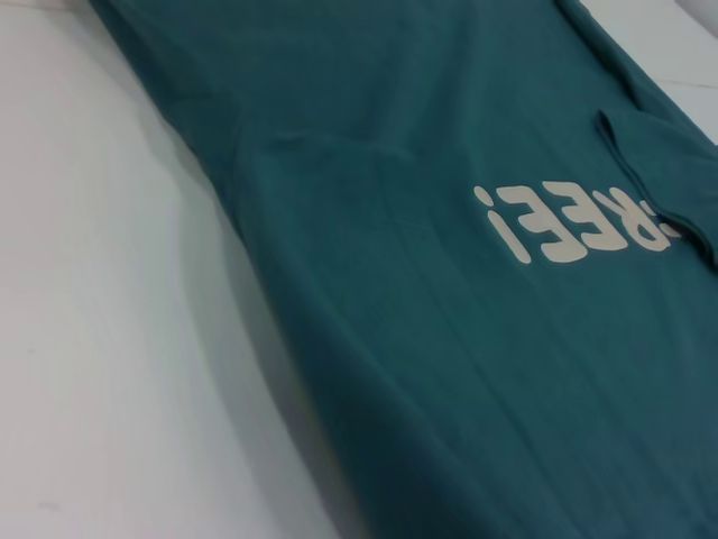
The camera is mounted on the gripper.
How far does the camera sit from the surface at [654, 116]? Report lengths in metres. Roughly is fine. 0.53 m
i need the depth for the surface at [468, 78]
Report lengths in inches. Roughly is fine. 17 in
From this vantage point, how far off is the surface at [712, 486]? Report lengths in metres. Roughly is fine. 0.28 m
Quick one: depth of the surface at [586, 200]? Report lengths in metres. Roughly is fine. 0.40 m
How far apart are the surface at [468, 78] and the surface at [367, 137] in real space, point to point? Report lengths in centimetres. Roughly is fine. 13 cm
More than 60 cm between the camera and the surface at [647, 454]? no
